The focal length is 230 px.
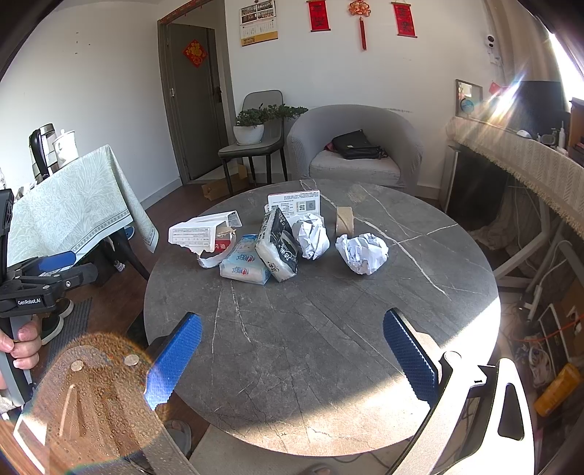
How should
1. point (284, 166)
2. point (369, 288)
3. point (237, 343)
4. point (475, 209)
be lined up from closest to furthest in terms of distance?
point (237, 343), point (369, 288), point (475, 209), point (284, 166)

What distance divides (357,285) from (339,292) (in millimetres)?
22

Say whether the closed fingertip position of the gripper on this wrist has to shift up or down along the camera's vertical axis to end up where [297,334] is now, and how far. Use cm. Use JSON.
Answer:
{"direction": "down", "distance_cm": 4.2}

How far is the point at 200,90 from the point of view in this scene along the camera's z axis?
2062 mm

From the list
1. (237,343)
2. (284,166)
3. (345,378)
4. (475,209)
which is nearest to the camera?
(345,378)

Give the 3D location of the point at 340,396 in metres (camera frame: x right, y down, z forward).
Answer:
(0.037, 0.113, 0.138)

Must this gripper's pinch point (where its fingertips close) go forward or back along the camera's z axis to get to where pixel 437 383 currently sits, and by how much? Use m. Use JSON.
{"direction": "back", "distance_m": 0.074}

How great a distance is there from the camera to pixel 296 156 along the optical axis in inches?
42.79

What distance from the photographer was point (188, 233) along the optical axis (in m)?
0.256

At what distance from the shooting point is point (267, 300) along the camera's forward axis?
0.738ft

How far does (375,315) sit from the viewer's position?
7.69 inches

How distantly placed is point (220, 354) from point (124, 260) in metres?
1.442

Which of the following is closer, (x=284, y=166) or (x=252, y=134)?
(x=252, y=134)

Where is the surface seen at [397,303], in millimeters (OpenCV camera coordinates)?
(107, 58, 203)

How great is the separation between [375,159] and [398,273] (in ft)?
3.651

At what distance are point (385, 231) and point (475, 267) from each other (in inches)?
5.74

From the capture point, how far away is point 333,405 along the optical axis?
133mm

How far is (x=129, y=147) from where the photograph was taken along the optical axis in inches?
60.85

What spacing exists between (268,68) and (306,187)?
155.9 cm

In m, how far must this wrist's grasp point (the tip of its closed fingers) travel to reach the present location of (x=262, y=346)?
0.077

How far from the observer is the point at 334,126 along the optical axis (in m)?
1.353

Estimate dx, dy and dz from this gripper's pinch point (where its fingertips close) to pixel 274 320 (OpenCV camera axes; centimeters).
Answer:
(-1.7, 3.4, 7.5)

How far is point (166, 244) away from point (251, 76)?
145.7 centimetres

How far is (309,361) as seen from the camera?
0.166 meters

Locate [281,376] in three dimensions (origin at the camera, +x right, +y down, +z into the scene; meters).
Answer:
(-0.008, 0.103, 0.157)

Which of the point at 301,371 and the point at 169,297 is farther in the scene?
the point at 169,297
